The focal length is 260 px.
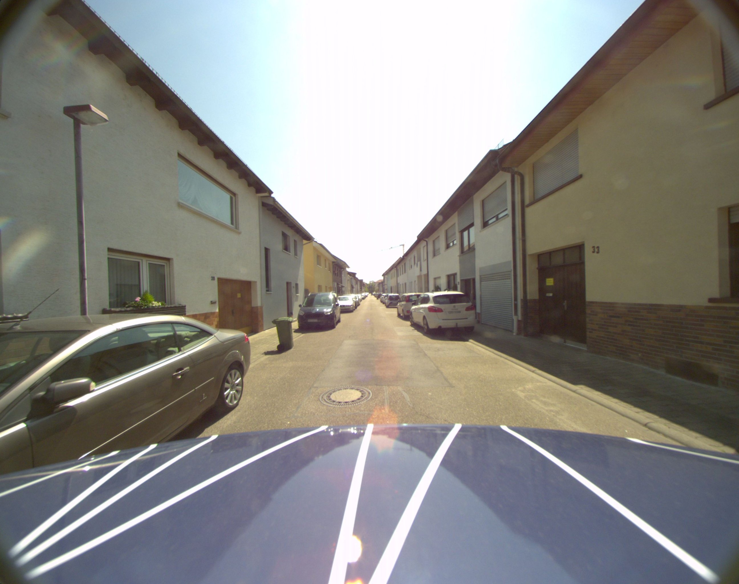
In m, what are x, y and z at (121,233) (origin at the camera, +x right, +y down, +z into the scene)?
(-4.87, -1.19, 5.07)

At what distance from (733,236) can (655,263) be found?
0.89m

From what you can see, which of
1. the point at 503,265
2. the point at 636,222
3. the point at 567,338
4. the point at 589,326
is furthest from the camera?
the point at 503,265

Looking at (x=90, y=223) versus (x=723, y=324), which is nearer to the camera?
(x=723, y=324)

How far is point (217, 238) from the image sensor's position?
821cm

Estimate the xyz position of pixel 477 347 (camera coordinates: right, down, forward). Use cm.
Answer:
(324, 159, 790)

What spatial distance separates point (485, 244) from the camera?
1090 cm

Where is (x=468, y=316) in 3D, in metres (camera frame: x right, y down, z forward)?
(3.38, 0.73, 9.04)

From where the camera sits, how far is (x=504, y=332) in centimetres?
954

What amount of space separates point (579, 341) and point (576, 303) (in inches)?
37.1

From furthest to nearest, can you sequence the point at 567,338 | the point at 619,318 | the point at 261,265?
the point at 261,265 → the point at 567,338 → the point at 619,318

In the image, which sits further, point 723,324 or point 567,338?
point 567,338

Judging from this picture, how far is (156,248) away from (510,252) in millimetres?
10173

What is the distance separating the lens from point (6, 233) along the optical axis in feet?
11.4

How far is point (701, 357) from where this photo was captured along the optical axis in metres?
3.81

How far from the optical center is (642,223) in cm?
463

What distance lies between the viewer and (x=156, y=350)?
316cm

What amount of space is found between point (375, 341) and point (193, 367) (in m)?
6.53

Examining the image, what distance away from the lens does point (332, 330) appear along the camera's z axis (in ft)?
39.3

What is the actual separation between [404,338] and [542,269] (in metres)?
5.00

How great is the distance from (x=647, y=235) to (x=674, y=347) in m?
1.92

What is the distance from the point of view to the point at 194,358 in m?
3.04

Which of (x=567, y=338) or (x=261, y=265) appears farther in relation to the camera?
(x=261, y=265)
